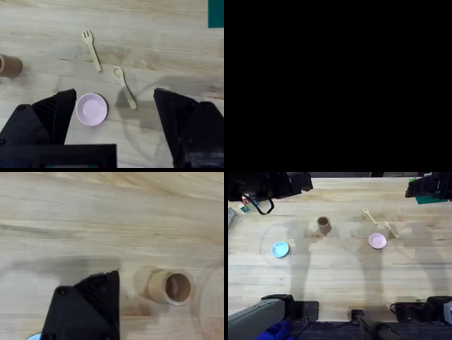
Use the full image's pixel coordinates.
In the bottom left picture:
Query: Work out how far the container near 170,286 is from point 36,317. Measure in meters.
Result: 0.227 meters.
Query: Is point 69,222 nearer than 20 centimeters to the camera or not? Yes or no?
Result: No.
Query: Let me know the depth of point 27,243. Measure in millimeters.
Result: 382 millimeters.
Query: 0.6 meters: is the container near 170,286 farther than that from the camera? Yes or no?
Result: No.
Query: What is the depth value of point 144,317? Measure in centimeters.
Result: 40.1 centimeters.
